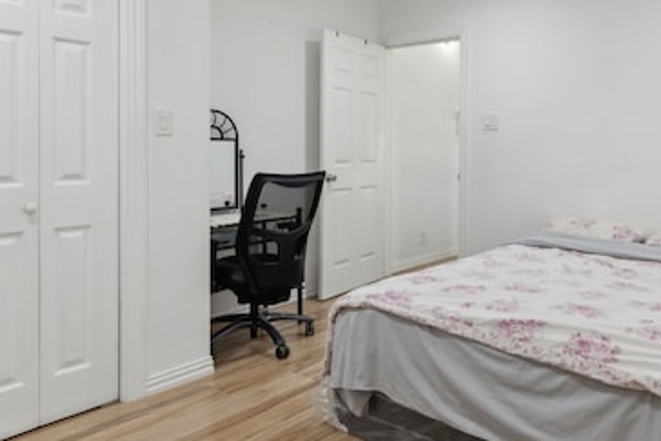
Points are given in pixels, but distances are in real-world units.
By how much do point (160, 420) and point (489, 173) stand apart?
2.70m

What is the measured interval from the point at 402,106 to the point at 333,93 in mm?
1046

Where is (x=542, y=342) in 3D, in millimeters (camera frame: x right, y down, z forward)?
(709, 406, 1830)

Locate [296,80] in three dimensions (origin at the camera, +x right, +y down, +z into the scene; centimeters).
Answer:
(-24, -108, 429)

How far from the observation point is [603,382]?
1660 millimetres

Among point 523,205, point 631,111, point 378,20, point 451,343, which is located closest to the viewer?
point 451,343

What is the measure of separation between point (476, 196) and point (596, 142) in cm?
102

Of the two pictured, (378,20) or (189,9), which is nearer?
(189,9)

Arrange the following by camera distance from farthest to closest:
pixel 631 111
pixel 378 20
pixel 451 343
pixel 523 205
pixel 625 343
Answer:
pixel 378 20 → pixel 523 205 → pixel 631 111 → pixel 451 343 → pixel 625 343

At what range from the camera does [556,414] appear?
1783mm

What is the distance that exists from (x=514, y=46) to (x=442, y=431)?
2.78 m

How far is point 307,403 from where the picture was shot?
9.05 ft

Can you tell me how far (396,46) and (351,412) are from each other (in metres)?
3.17

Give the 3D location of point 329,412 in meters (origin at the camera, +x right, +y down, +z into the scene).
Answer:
(0.02, 0.81, 2.54)

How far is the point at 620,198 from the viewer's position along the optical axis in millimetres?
3469

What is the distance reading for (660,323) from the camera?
189 centimetres

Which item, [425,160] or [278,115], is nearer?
[278,115]

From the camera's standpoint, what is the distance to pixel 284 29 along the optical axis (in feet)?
13.6

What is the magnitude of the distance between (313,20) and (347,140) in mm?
979

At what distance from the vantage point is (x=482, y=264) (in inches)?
113

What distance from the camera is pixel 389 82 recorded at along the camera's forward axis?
4.74 metres

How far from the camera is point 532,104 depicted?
383 cm

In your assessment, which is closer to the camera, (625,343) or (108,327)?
(625,343)
